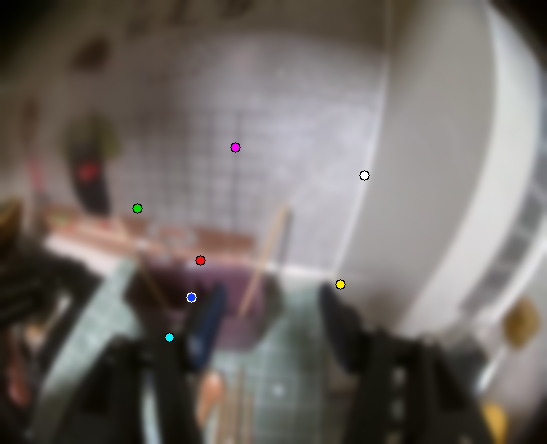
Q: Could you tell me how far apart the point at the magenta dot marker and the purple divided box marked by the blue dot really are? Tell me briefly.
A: Best guess: 21.2 centimeters.
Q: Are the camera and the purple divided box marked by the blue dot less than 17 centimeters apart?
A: No.
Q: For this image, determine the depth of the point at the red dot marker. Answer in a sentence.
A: That's 37.8 centimeters.
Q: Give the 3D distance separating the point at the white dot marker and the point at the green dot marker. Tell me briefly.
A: approx 39.5 centimeters
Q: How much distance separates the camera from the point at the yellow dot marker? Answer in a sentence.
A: The depth is 32.7 centimeters.
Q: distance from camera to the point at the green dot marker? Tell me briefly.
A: Maybe 34.0 centimeters.
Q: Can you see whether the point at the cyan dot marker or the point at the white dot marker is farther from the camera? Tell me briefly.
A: Probably the point at the white dot marker.
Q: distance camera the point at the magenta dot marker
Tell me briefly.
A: Approximately 26.7 centimeters.
